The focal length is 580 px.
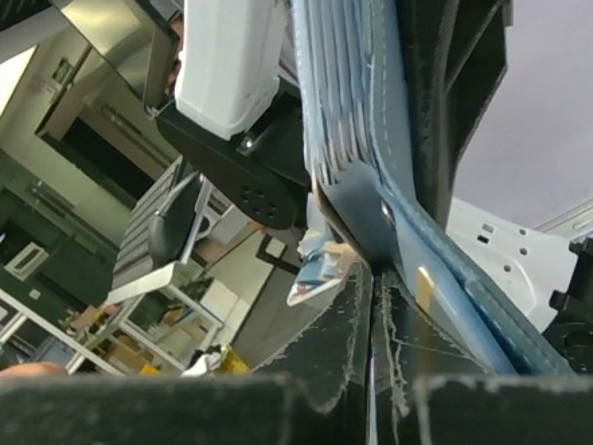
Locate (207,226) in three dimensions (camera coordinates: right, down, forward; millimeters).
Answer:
(-92, 4, 642)

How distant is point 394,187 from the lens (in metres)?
0.137

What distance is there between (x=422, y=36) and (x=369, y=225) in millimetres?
49

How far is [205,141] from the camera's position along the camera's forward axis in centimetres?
43.7

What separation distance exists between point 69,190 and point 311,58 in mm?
5435

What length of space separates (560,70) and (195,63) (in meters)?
0.420

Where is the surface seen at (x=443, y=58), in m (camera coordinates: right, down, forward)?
(0.037, -0.042, 0.143)

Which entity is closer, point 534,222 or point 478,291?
point 478,291

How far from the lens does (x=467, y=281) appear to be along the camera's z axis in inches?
4.66

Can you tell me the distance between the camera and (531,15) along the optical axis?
1.908 ft

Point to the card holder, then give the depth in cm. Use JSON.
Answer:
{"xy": [336, 58], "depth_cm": 14.3}

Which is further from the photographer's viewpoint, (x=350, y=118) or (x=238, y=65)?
(x=238, y=65)

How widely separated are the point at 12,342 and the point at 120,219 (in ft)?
6.720

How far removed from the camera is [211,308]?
16.051ft

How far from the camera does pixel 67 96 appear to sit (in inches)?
202.03

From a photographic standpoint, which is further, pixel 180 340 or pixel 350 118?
pixel 180 340

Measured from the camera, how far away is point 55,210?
5.220m

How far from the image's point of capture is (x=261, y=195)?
1.457ft
